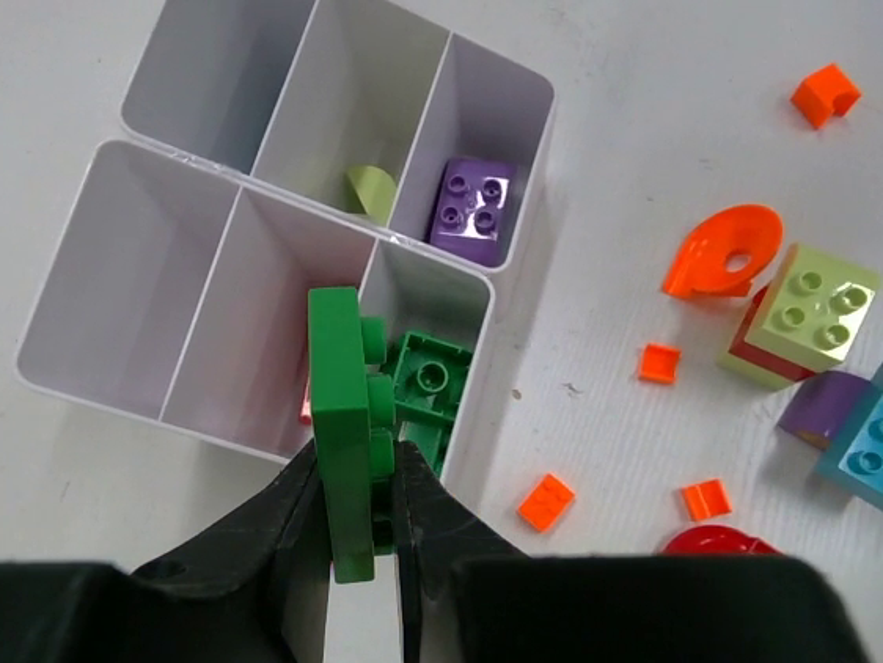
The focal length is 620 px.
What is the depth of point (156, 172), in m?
0.233
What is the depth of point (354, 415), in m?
0.104
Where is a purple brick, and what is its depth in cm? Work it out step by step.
Position in the image: (468, 219)
Endpoints: (437, 205), (505, 216)
Apparent size = sqrt((505 - 437)^2 + (216 - 205)^2) = 69 px
Real size: about 3.2 cm
Distance = focal length * real size / apparent size = 620 * 3.2 / 69 = 28.8 cm
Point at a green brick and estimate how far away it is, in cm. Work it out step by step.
Position in the image: (814, 307)
Endpoints: (790, 360), (838, 258)
Apparent size = sqrt((838 - 790)^2 + (360 - 258)^2) = 113 px
Real size: about 4.3 cm
Distance = focal length * real size / apparent size = 620 * 4.3 / 113 = 23.6 cm
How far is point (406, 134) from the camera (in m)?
0.334
